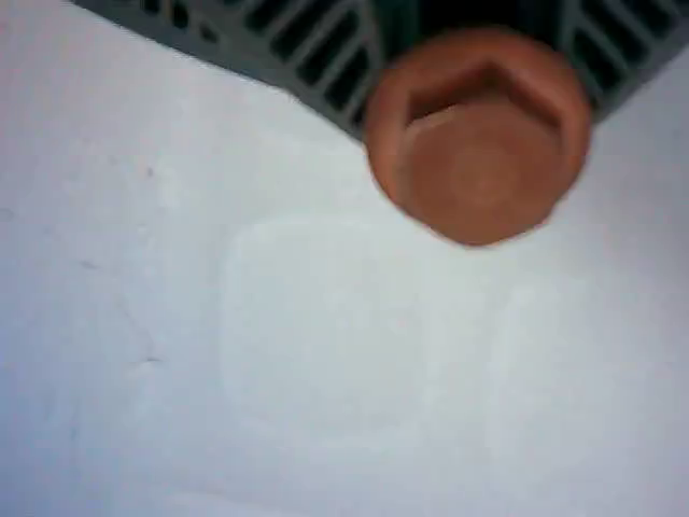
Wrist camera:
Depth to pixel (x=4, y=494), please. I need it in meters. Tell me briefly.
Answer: Measured from the camera, pixel (x=4, y=494) is 0.185 m away.
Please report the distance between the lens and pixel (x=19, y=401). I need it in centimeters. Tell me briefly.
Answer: The distance between the lens and pixel (x=19, y=401) is 19.1 cm.
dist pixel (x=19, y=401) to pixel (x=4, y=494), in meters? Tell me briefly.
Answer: From pixel (x=19, y=401) to pixel (x=4, y=494) it is 0.036 m.
